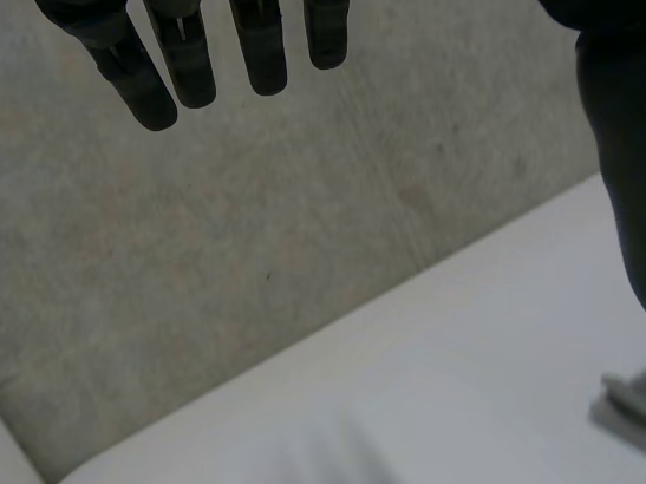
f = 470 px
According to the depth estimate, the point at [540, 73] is 705 millimeters from the camera.
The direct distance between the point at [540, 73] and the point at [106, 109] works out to 623 millimeters.
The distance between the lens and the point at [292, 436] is 422 millimeters.
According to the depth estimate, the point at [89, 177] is 572 millimeters from the camera.
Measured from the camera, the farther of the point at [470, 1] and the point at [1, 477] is the point at [470, 1].
